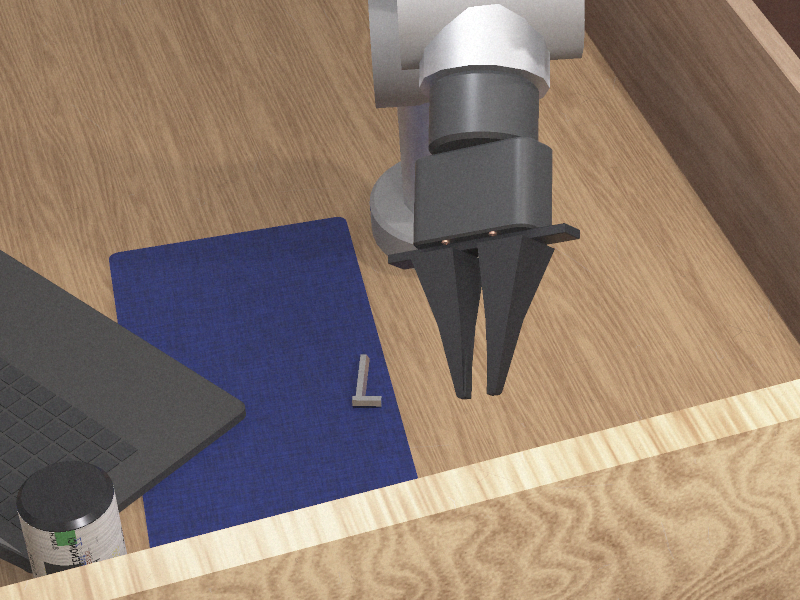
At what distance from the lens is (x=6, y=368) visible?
1746mm

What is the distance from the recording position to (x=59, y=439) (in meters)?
1.683

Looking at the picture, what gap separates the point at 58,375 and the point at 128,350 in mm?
59

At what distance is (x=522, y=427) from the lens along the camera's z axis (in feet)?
5.528

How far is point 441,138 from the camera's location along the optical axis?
1308 mm

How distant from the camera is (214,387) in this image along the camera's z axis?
5.634 feet

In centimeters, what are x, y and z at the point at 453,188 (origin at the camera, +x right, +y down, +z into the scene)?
(3.2, -6.6, 131.3)

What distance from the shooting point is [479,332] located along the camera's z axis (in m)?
1.770

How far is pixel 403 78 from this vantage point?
1.711 m

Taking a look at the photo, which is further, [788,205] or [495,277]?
[788,205]

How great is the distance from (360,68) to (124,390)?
478mm

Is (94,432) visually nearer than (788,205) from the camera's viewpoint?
Yes

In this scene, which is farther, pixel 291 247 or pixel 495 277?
pixel 291 247

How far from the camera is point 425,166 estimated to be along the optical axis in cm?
132.9

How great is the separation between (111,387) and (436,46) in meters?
0.524

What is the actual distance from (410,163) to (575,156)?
0.664ft

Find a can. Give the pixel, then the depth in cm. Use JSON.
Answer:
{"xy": [69, 517], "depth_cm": 146.9}

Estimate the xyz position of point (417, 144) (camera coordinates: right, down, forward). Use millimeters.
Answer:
(14, -125, 1779)
